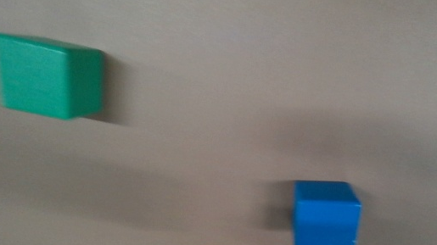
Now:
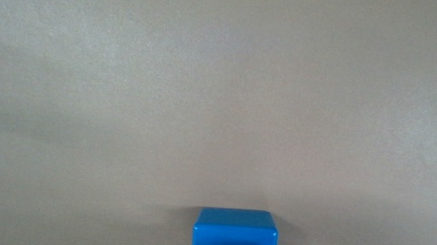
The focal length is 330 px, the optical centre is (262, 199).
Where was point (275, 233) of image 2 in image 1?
[358, 205]
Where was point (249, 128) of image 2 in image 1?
[334, 118]
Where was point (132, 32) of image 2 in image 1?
[240, 47]
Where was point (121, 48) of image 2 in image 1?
[232, 61]
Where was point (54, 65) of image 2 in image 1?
[182, 79]
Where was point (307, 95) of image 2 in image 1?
[383, 88]
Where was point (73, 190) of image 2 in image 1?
[199, 173]
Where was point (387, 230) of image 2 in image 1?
out of view
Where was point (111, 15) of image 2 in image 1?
[223, 34]
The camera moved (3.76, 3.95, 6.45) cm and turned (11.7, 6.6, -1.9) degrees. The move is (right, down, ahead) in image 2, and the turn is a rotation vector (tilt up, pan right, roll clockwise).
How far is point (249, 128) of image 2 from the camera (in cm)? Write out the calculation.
Match in image 1: (334, 118)
Lens distortion: small
Corrected for the turn = (334, 118) rotated by (-11.7, -6.6, 1.9) degrees = (295, 190)
Parallax in y = 190 - 128 = 62 px
Pixels from centre = 190 - 199 = -9 px
Depth = (focal length × move down - pixels from centre × move ahead) / parallax = (330 × 3.95 - (-9) × 6.45) / 62 = (1303.5 - (-58.05)) / 62 = 1361.55 / 62 = 22.0 cm
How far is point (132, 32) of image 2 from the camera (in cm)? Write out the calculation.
Match in image 1: (240, 47)
Lens distortion: small
Corrected for the turn = (240, 47) rotated by (-11.7, -6.6, 1.9) degrees = (208, 120)
Parallax in y = 120 - 32 = 88 px
Pixels from centre = 120 - 199 = -79 px
Depth = (focal length × move down - pixels from centre × move ahead) / parallax = (330 × 3.95 - (-79) × 6.45) / 88 = (1303.5 - (-509.55)) / 88 = 1813.05 / 88 = 20.6 cm
